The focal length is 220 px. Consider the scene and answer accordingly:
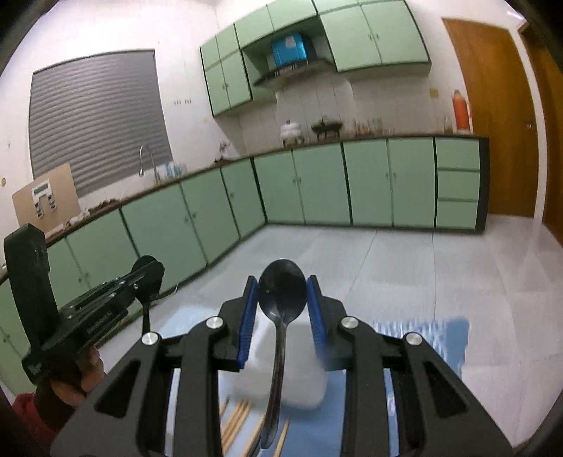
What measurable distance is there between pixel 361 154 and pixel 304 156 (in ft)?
1.654

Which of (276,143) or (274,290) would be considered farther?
(276,143)

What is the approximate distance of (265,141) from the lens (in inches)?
99.04

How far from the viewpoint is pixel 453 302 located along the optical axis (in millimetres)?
804

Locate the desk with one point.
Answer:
(422, 331)

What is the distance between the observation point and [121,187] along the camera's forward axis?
4.832 feet

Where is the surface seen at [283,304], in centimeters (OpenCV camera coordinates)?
(0.0, 3.7, 10.3)

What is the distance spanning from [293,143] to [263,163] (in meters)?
0.355

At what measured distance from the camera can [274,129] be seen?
237.3 cm

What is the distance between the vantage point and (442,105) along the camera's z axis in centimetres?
130.4

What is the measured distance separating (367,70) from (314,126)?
0.727m

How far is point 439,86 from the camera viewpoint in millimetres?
1228

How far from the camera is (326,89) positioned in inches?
72.65

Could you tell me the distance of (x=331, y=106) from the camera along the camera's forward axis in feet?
6.263

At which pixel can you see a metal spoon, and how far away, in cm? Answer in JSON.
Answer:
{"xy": [282, 298], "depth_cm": 10.4}

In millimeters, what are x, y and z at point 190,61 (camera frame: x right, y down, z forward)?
(-1102, -2004, 1792)

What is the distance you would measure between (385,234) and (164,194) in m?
1.710

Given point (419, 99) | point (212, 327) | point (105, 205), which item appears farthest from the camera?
point (419, 99)

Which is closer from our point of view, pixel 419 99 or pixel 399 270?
pixel 399 270
